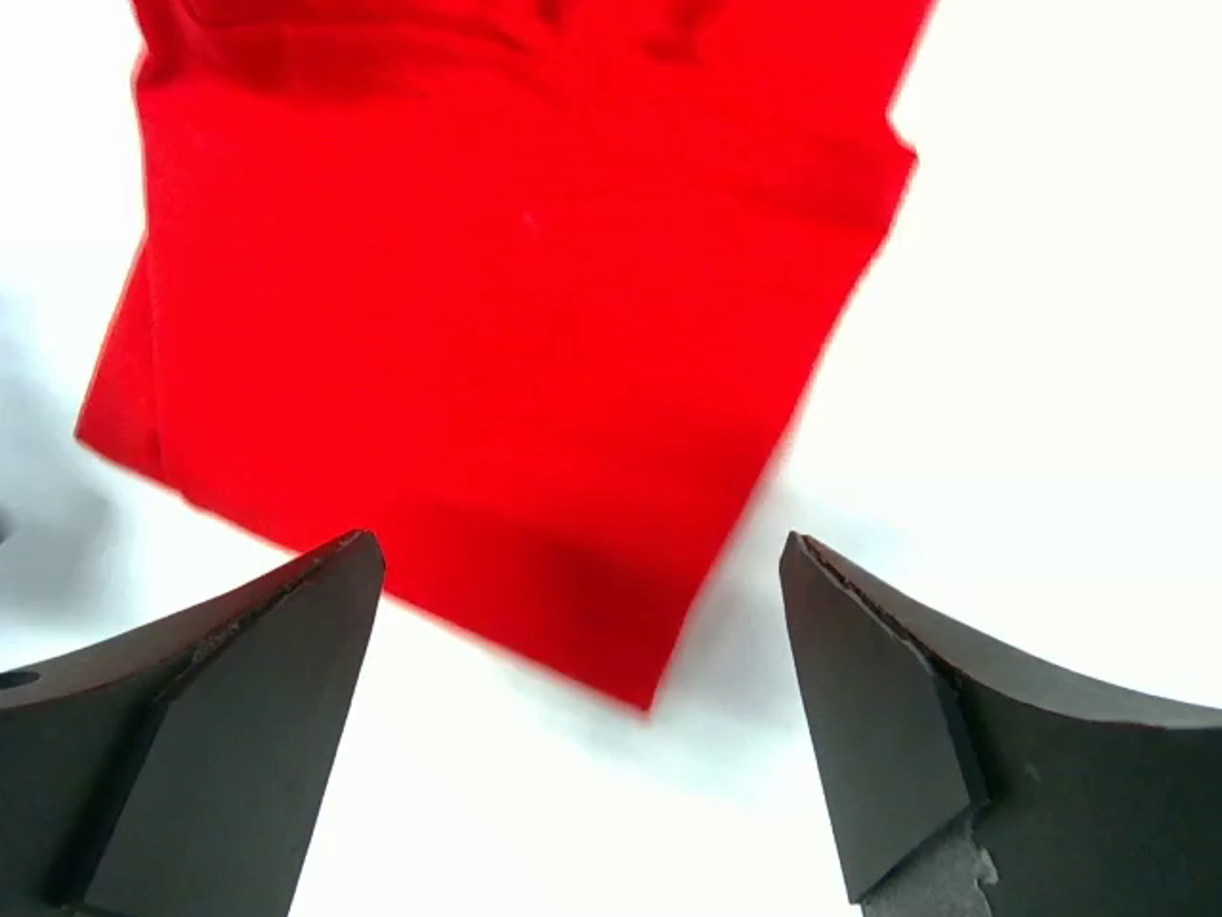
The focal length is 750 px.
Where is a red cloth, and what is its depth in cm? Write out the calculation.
Pixel: (493, 276)
Edge pixels: (137, 265), (816, 357)
Span in the image = √((816 - 137)² + (357 - 265)²) = 685 px
True span ≈ 23.4 cm
Depth = focal length × true span / span in the image = 750 × 23.4 / 685 = 25.6 cm
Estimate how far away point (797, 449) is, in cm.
23.7
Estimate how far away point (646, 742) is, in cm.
26.3
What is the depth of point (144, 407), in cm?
27.1
